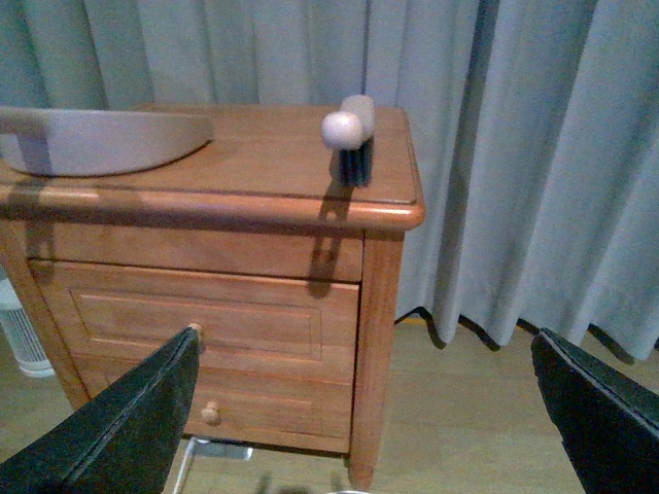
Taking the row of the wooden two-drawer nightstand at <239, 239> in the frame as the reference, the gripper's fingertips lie below it.
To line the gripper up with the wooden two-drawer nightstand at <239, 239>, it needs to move 3.8 inches to the left.
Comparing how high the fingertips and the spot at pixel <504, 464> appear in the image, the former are higher.
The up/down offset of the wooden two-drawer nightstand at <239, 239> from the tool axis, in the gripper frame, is 4.7 inches down.
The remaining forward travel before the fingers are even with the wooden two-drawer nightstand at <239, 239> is 10.8 inches.
